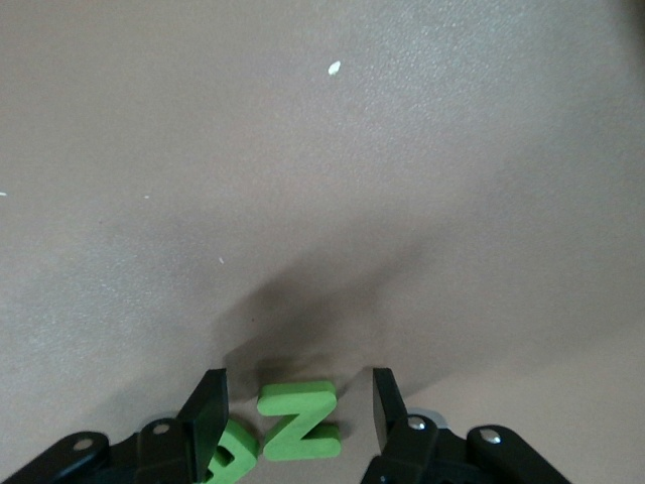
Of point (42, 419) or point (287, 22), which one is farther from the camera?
point (42, 419)

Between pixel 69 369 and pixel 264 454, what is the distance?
89mm

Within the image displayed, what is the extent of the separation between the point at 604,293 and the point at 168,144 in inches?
7.02

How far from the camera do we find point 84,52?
13.9 centimetres

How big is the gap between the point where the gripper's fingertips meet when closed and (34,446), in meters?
0.12

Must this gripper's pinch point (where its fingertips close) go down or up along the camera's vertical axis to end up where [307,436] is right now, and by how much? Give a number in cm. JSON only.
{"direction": "down", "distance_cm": 2.1}

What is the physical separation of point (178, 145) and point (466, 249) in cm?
11.6

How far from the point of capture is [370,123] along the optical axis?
0.14 metres

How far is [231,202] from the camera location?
5.83 inches

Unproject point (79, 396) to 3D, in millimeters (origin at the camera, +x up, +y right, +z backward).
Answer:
(-64, -103, -163)

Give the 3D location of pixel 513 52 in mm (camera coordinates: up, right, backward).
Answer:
(68, 68, -138)

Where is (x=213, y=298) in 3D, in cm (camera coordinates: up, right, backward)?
(-2.2, -4.4, -15.5)

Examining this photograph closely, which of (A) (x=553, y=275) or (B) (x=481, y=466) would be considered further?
(A) (x=553, y=275)

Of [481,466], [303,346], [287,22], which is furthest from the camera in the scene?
[303,346]

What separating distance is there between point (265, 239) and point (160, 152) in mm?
51

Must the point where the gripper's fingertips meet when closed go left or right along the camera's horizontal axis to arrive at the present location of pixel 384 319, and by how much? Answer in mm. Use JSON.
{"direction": "right", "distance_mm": 35}

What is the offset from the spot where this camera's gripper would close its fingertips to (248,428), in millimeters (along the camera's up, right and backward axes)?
(-18, -22, -1)

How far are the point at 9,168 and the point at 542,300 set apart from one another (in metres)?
0.21

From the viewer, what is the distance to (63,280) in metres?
0.15

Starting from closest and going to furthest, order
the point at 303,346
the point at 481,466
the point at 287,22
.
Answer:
the point at 481,466
the point at 287,22
the point at 303,346

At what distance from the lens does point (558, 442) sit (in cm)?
16.5

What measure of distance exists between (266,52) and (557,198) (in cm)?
12.1

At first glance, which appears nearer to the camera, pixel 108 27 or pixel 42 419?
pixel 108 27

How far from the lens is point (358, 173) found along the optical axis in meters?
0.15

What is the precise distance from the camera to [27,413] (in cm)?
16.4

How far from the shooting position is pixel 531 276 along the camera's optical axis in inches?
5.99

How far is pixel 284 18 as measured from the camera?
0.14 metres
